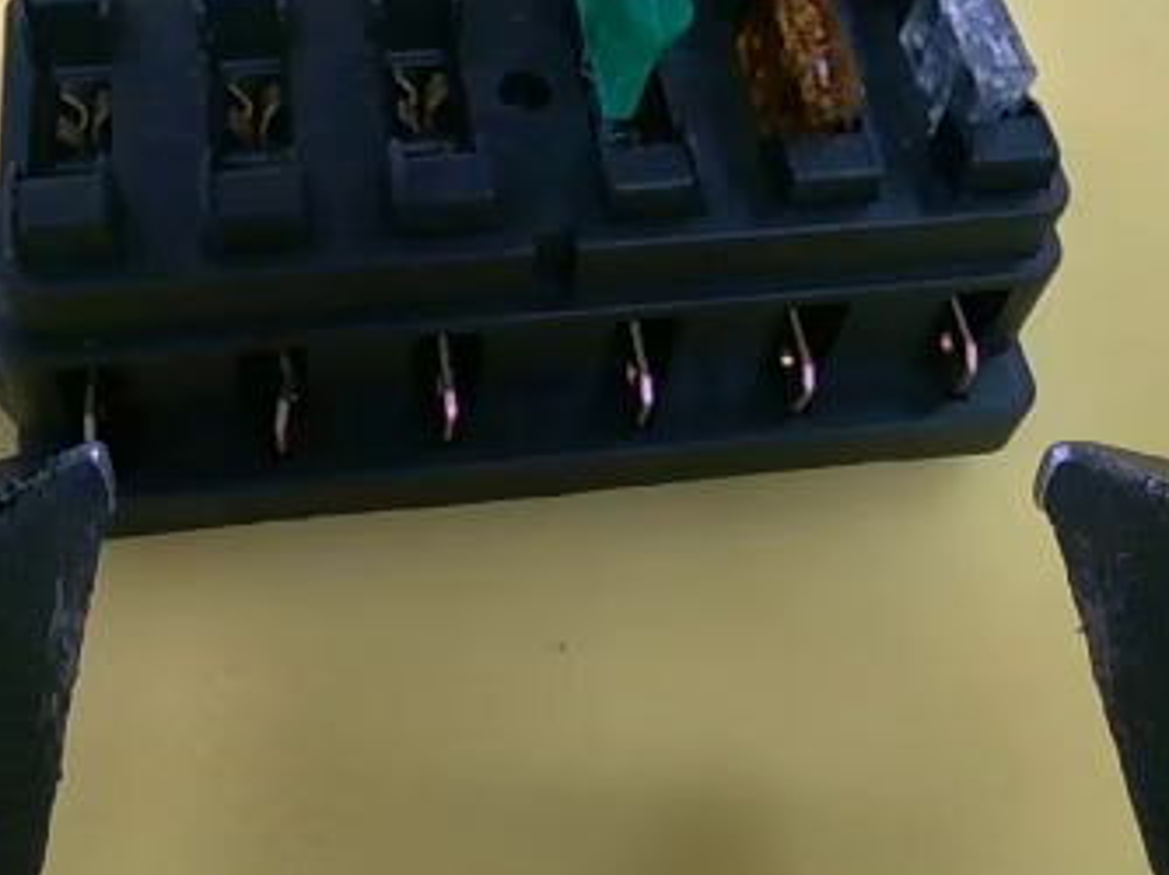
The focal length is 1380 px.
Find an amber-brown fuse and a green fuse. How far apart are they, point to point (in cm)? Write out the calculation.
Amber-brown fuse: at (792, 43), depth ≈ 12.9 cm
Green fuse: at (631, 1), depth ≈ 11.5 cm
Difference across the image ≈ 1.7 cm
Depth difference = 12.9 − 11.5 = 1.4 cm
Straight-line distance = √(difference across the image² + depth difference²) = √(1.7² + 1.4²) = 2.2 cm
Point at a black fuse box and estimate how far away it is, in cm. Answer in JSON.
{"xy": [320, 243], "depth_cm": 12.4}
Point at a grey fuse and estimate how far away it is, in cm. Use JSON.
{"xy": [964, 50], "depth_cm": 12.9}
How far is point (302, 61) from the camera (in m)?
0.136
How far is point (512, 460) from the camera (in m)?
0.137
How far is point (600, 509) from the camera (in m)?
0.147
